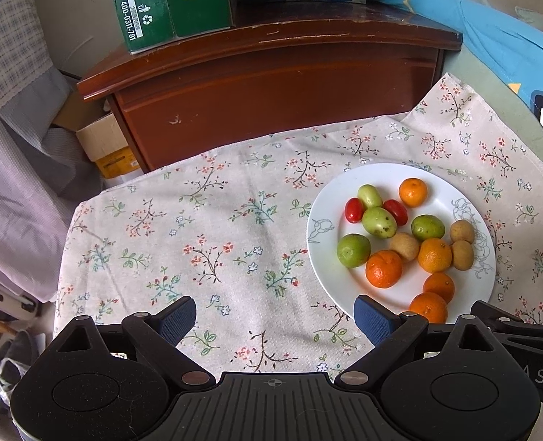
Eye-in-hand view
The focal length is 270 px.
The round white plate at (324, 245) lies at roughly 9.6 in from the camera.
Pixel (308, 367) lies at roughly 7.5 in from the camera.
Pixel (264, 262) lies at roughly 9.9 in from the camera.
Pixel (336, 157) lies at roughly 12.4 in from the camera.
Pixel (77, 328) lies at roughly 2.9 in from the camera.
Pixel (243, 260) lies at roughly 10.0 in from the camera.
